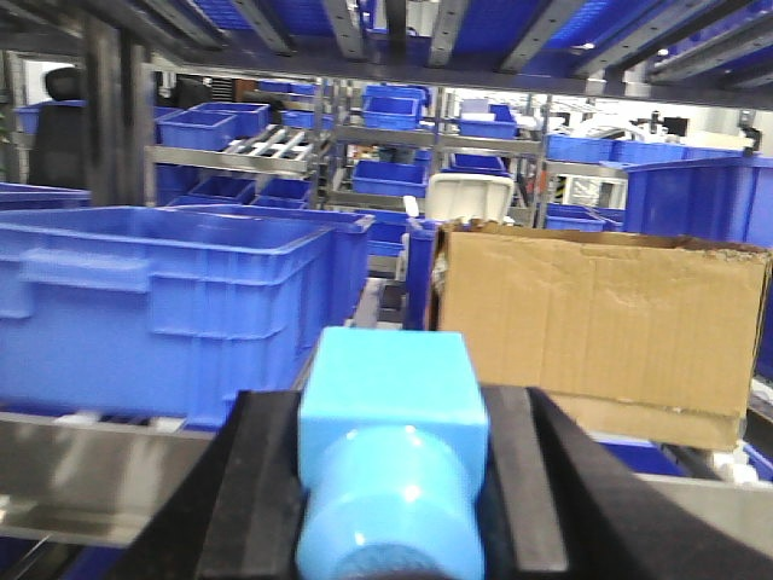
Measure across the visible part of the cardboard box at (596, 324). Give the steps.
Actual span ≈ 29.7 cm
Edges: (440, 297), (756, 353)
Span in pixels = √((756 - 440)² + (353 - 297)²) = 321 px
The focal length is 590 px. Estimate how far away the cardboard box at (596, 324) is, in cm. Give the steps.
Distance from the camera = focal length × actual span / span in pixels = 590 × 29.7 / 321 = 54.6 cm
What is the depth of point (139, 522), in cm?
51.3
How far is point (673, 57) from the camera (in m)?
1.099
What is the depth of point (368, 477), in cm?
8.4
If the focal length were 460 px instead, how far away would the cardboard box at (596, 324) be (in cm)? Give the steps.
Distance from the camera = focal length × actual span / span in pixels = 460 × 29.7 / 321 = 42.6 cm
